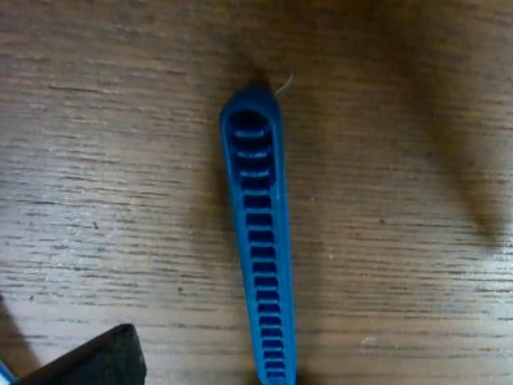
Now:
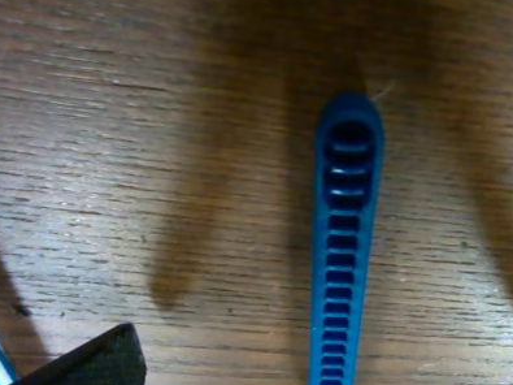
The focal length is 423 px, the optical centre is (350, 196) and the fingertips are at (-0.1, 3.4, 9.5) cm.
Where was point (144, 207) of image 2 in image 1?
[92, 196]
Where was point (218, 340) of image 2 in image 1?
[174, 318]
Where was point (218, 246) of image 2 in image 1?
[162, 230]
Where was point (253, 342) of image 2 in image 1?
[206, 320]
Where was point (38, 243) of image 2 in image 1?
[3, 232]
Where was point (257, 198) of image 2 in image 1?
[191, 185]
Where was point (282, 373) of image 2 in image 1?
[237, 350]
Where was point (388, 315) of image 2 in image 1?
[324, 291]
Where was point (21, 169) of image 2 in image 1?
out of view
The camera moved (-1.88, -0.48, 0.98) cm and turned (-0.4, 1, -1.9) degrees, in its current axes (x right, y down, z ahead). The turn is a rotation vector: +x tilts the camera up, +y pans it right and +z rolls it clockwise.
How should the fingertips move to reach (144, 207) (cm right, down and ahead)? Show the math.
Same point in image 1: (92, 196)
Lens distortion: small
Without the rotation = (92, 196) rotated by (0.4, -1, 1.9) degrees = (82, 184)
Disparity in x = 82 - 144 = -62 px
Pixels from centre = 82 - 350 = -268 px
Depth = (focal length * move right - pixels from centre * move ahead) / disparity = (423 * (-1.88) - (-268) * 0.98) / (-62) = (-795.24 - (-262.64)) / (-62) = -532.6 / (-62) = 8.6 cm
Right of the camera = (x - centre x) * depth / focal length = (144 - 350) * 8.6 / 423 = -4.2 cm
Down from the camera = (y - centre y) * depth / focal length = (207 - 196) * 8.6 / 423 = 0.2 cm
From the fingertips = (right, down, depth) - fingertips = (-4.2, 0.2, 8.6) - (-0.1, 3.4, 9.5) = (-4.1, -3.2, -0.9) cm
Between the fingers? no
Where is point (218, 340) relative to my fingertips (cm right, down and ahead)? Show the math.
Same point in image 1: (174, 318)
Lens distortion: small
Without the rotation = (174, 318) rotated by (0.4, -1, 1.9) degrees = (162, 310)
Disparity in x = 162 - 218 = -56 px
Pixels from centre = 162 - 350 = -188 px
Depth = (focal length * move right - pixels from centre * move ahead) / disparity = (423 * (-1.88) - (-188) * 0.98) / (-56) = (-795.24 - (-184.24)) / (-56) = -611 / (-56) = 10.9 cm
Right of the camera = (x - centre x) * depth / focal length = (218 - 350) * 10.9 / 423 = -3.4 cm
Down from the camera = (y - centre y) * depth / focal length = (340 - 196) * 10.9 / 423 = 3.7 cm
From the fingertips = (right, down, depth) - fingertips = (-3.4, 3.7, 10.9) - (-0.1, 3.4, 9.5) = (-3.3, 0.3, 1.4) cm
Between the fingers? maybe
